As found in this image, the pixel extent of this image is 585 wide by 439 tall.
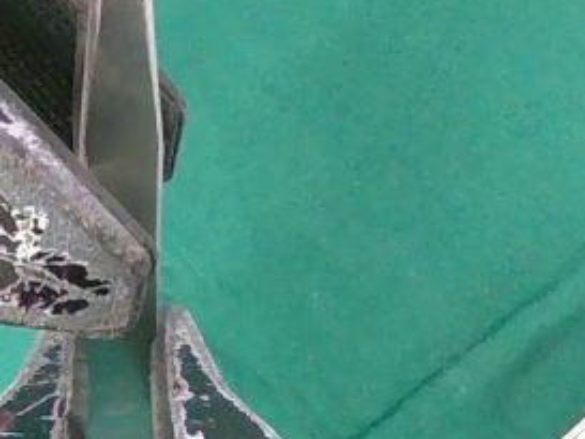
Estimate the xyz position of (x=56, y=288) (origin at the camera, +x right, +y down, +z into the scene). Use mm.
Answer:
(-23, 7, 89)

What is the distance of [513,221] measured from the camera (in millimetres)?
347

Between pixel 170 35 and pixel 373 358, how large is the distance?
15.5cm

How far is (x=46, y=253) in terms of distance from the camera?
86mm

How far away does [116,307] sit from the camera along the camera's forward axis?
95 millimetres

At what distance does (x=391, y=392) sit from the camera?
1.106 ft

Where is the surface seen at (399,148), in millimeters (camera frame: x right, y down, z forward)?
(39, -27, 359)

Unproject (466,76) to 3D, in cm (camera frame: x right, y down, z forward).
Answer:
(6.4, -5.5, 36.3)

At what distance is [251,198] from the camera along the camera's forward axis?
36.1cm

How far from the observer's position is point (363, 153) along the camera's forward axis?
14.18 inches

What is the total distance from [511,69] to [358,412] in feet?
0.46

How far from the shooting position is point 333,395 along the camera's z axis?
1.111 ft

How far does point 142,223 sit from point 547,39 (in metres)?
0.29

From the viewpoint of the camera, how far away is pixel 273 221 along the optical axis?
35.8 cm

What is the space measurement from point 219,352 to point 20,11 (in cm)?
26.2

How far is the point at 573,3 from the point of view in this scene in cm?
36.6

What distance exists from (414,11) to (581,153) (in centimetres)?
8.3

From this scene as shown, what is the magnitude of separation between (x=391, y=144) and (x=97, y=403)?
0.27 metres
